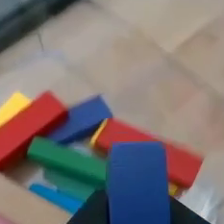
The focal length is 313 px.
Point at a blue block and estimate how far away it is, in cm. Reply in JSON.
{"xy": [137, 187], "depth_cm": 7.7}
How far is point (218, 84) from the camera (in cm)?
27.9
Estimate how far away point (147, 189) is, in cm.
7.6
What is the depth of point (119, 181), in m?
0.077
